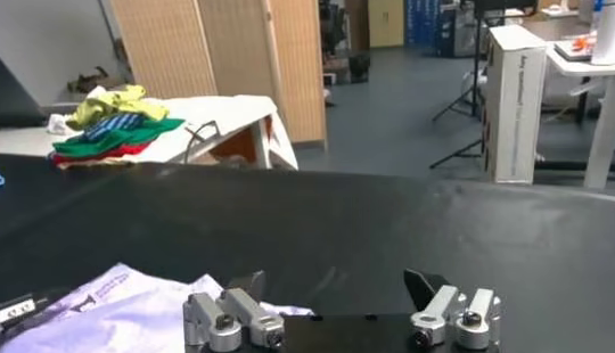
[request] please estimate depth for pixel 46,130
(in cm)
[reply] 137.6 centimetres
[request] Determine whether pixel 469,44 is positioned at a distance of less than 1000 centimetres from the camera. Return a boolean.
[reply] true
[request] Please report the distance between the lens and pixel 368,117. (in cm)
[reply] 369.1 centimetres
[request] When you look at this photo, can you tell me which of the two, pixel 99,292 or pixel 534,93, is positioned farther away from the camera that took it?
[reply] pixel 534,93
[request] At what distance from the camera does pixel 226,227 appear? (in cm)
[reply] 56.0 centimetres
